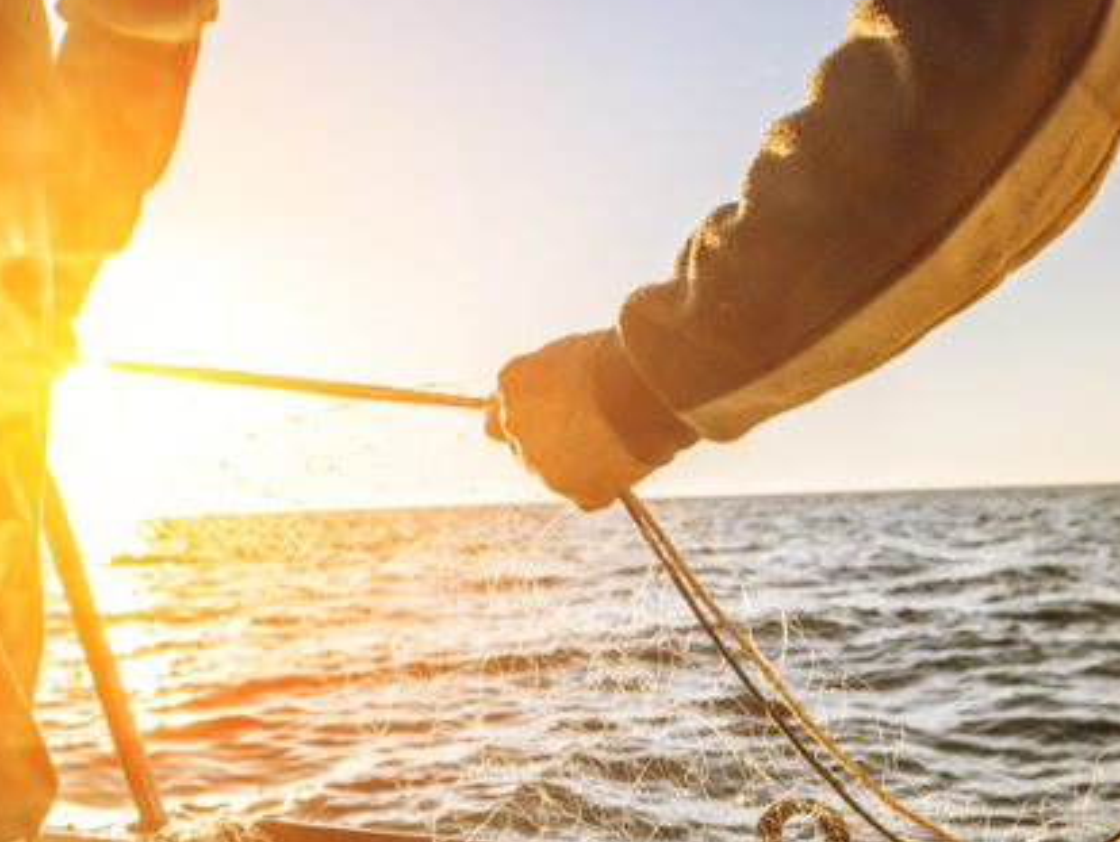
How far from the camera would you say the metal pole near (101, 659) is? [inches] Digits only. 57.0
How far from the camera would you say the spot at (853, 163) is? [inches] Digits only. 29.8
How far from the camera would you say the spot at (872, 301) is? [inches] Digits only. 31.0
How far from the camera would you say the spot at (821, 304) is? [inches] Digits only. 31.5
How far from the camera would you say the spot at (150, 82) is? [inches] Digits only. 44.6
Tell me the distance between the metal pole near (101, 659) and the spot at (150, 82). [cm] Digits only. 58.4
